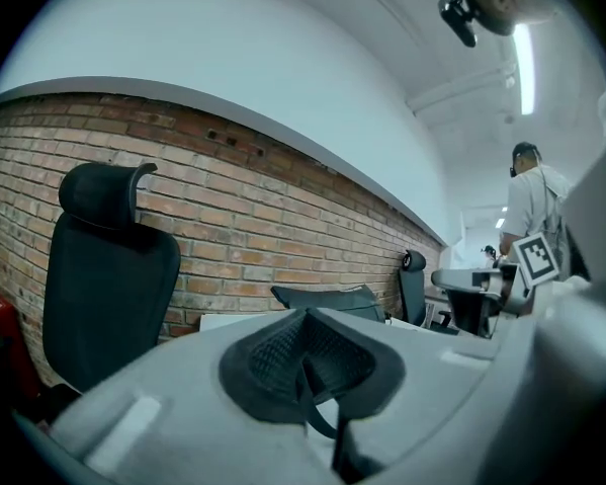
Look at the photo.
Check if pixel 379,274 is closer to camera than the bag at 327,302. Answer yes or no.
no
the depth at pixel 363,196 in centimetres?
86cm
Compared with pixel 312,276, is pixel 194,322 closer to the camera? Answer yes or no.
yes
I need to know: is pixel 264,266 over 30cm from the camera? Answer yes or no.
yes
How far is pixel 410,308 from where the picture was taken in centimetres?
94cm
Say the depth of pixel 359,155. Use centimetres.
64cm
